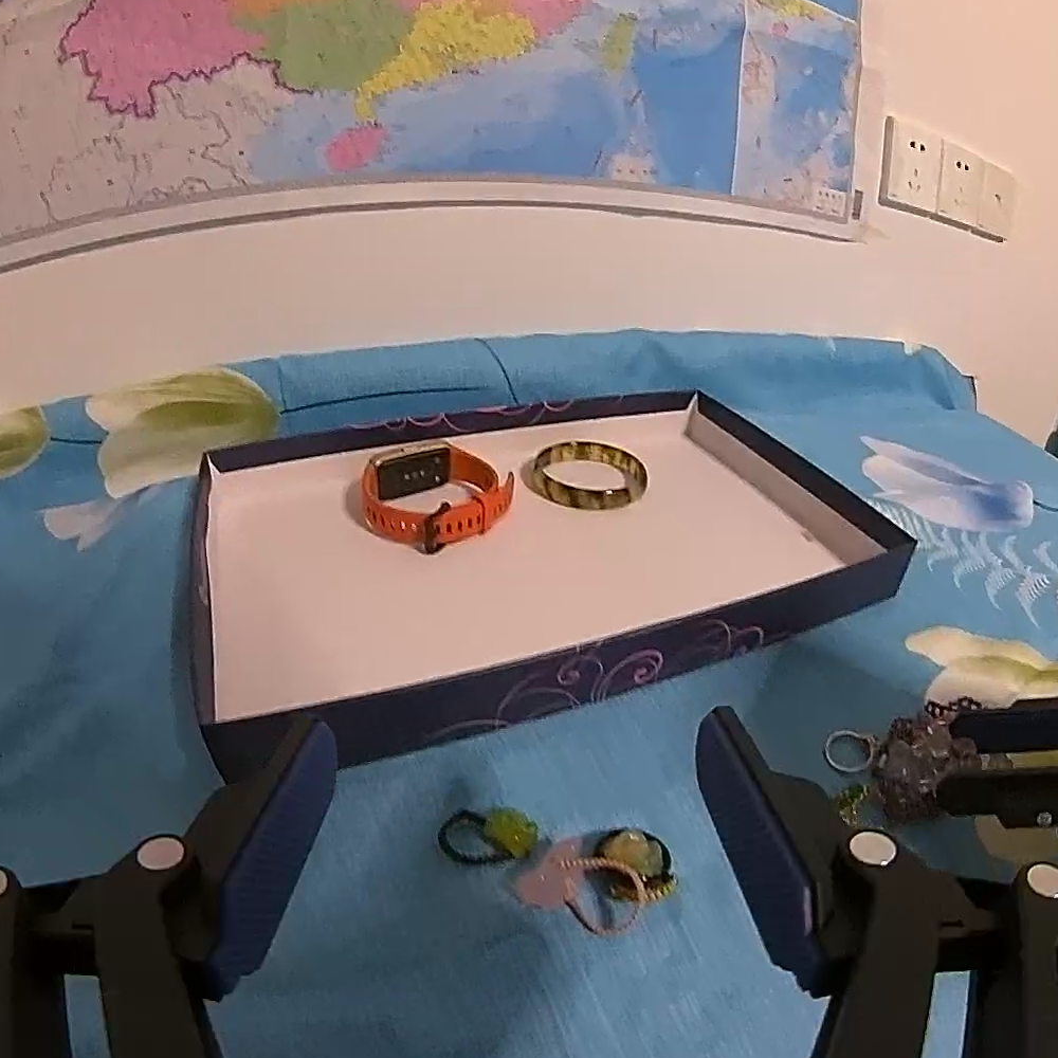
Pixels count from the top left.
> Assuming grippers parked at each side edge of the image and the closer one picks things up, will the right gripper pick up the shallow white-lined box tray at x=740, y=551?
Yes.
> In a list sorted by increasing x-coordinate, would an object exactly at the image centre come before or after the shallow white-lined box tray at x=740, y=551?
Before.
